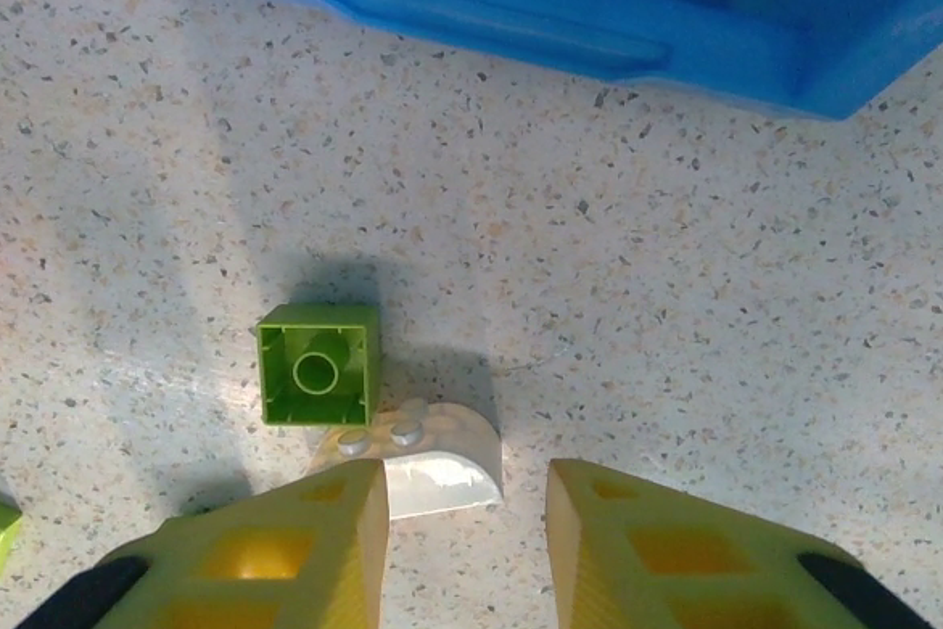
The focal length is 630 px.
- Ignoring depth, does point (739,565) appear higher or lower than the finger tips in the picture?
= lower
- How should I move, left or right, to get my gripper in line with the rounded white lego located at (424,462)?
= left
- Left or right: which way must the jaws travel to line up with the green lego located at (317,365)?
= left
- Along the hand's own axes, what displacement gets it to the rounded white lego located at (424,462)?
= left 1.1 cm / down 5.6 cm / forward 6.3 cm
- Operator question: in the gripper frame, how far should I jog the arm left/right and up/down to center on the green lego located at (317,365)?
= left 4.3 cm / down 3.9 cm
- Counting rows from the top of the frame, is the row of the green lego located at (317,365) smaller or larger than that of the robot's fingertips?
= smaller
